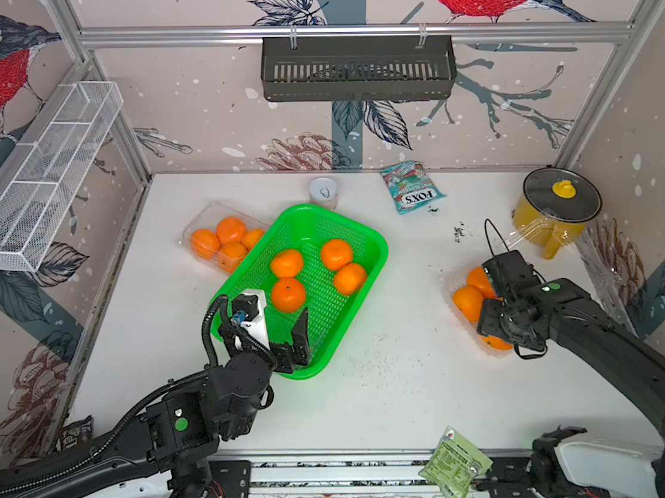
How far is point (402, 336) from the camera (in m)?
0.923
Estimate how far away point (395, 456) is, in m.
0.784
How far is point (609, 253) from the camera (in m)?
1.051
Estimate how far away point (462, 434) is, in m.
0.801
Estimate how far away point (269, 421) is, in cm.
81.2
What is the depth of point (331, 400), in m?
0.847
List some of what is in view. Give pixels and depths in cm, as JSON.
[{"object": "green snack packet", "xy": [453, 468], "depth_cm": 75.4}]
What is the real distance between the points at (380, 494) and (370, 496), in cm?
1.7
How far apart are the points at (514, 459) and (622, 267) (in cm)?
52.1
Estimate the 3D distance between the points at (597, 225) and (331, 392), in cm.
78.1
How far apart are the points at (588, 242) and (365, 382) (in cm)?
70.9
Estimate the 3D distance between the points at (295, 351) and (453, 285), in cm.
46.8
